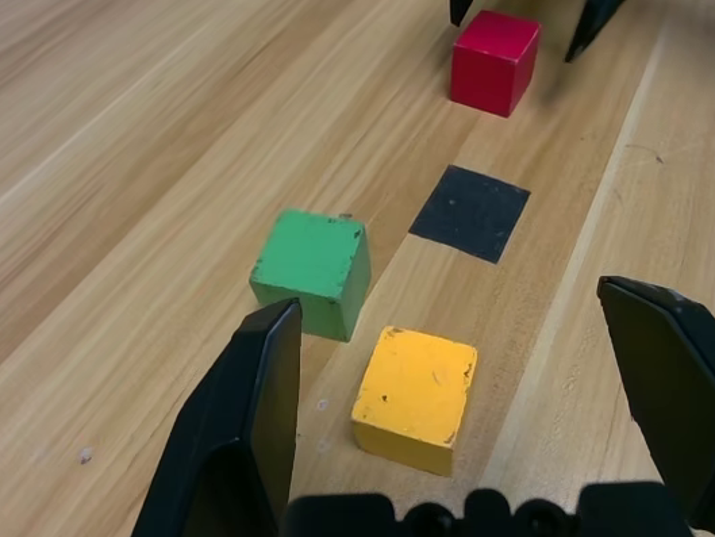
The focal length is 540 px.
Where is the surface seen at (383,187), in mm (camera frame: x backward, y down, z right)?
(-303, -46, 15)

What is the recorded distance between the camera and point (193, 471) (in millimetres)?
73

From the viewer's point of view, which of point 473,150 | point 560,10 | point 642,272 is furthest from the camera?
point 560,10

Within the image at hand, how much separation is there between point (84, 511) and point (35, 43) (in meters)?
0.353

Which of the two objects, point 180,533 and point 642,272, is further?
point 642,272

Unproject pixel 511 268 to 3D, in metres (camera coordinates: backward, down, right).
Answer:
(-0.264, 0.000, 0.077)

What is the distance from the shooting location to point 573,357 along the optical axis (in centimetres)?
23.4

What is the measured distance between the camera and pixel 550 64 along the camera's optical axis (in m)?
0.354

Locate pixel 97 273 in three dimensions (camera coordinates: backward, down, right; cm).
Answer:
(-28.5, 0.3, -13.5)

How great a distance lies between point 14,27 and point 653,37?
0.470 metres

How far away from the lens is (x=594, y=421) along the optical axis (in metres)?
0.217

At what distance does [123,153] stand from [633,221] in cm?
29.8

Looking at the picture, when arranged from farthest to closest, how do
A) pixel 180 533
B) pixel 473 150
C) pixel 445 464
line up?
pixel 473 150 > pixel 445 464 > pixel 180 533

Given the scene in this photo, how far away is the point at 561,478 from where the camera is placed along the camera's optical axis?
8.10 inches

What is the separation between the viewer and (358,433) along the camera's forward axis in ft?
0.661

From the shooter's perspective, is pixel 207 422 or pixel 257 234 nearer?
pixel 207 422

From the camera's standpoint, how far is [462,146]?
1.037 feet

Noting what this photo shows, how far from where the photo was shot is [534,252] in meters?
0.269

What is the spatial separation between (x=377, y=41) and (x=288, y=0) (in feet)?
0.300

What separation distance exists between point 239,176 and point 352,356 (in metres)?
0.136

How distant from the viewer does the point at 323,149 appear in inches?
12.80

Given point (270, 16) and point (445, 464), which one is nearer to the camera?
point (445, 464)

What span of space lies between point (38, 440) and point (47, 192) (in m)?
0.153
